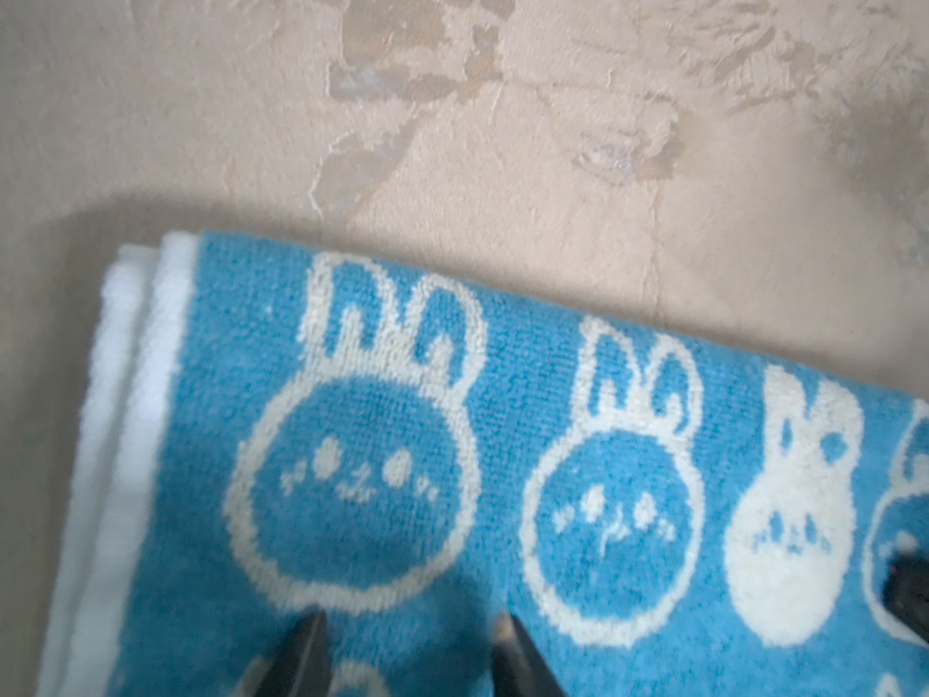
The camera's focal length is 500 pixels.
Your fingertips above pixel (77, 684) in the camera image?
Yes

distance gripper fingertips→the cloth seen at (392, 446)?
Approx. 2.6 cm

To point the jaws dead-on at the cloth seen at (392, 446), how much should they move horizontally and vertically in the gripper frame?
0.3 cm to the left / 2.3 cm up

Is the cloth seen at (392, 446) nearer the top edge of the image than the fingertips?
Yes

